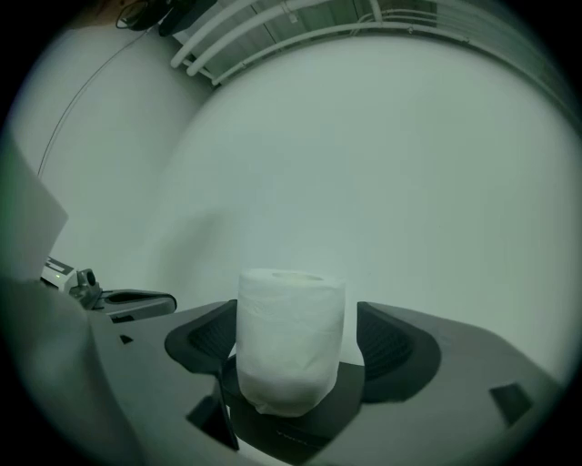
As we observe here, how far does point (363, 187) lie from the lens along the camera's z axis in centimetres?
15.0

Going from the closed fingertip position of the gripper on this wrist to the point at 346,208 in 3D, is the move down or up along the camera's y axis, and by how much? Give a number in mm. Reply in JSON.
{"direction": "up", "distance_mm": 81}

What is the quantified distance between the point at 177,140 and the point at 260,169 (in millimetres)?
1136

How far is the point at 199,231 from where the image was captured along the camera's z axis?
26.4 cm

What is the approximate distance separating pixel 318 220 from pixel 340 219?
0.026 m

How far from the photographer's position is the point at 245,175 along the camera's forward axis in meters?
0.240

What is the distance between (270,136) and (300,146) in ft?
0.288

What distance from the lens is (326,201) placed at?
165 millimetres

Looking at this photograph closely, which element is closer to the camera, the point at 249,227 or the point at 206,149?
the point at 249,227

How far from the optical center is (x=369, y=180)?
0.487 feet

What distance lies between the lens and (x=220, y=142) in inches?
13.41

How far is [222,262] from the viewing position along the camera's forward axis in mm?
213

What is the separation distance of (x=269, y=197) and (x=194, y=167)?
15.28 inches

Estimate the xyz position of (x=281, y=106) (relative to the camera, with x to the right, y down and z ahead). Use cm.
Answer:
(-2.6, -30.6, 26.5)

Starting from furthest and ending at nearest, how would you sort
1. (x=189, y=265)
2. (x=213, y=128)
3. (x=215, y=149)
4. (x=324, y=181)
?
(x=213, y=128) → (x=215, y=149) → (x=189, y=265) → (x=324, y=181)

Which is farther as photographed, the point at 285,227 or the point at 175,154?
the point at 175,154

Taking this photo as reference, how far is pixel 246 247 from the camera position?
198 millimetres

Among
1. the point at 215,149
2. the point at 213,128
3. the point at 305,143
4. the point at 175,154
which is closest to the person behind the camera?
the point at 305,143

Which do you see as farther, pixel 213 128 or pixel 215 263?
pixel 213 128

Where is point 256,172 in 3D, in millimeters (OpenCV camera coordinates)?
(-63, -107, 229)

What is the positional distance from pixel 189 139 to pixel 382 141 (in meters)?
0.871

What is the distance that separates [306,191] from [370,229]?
0.307 feet

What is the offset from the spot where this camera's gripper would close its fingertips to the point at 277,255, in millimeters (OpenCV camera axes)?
(-11, -24, 68)

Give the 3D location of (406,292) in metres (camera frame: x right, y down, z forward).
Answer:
(0.116, 0.061, 0.108)

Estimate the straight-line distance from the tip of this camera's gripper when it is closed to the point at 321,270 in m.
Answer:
0.059

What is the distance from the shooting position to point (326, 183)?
171mm

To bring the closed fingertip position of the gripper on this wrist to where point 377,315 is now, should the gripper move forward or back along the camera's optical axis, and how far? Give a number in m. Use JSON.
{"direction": "back", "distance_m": 0.051}
